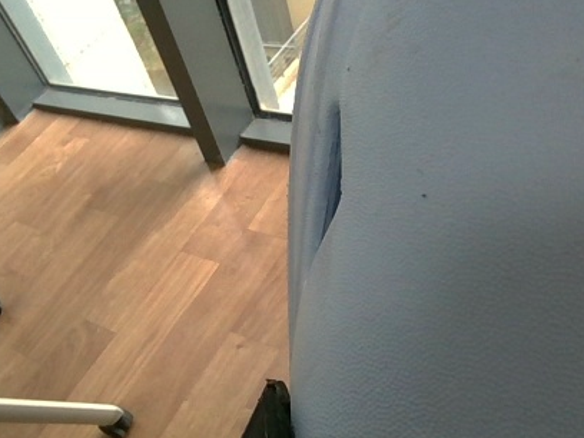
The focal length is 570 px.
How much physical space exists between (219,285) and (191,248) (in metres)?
0.130

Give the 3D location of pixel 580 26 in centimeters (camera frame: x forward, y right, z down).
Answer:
(7.8, 3.6, -2.4)

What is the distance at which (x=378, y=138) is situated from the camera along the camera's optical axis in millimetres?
83

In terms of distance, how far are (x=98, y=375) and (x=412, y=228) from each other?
0.984 metres

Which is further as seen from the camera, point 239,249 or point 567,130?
point 239,249

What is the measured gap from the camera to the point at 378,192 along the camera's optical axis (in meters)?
0.079

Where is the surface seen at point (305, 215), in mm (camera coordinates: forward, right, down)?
(98, 2, 0)

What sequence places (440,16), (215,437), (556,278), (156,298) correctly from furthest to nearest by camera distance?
(156,298) → (215,437) → (440,16) → (556,278)

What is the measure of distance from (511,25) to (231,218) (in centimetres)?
108.7

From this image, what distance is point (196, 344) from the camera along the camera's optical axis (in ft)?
3.112

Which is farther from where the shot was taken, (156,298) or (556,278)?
(156,298)

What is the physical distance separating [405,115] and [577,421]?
0.144 ft

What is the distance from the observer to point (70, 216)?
1.307m

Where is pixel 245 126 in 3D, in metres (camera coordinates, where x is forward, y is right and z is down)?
(1.332, -0.108, -0.209)

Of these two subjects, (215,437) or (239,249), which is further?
(239,249)

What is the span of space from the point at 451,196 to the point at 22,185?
1.569 metres

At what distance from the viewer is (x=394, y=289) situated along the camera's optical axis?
2.80 inches

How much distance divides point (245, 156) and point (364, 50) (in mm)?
1215

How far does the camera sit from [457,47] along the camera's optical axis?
0.273ft

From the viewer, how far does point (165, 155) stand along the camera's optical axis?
138.3 cm

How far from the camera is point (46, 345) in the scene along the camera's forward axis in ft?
3.383

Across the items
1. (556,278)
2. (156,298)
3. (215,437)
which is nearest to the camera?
(556,278)

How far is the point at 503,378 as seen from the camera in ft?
0.211
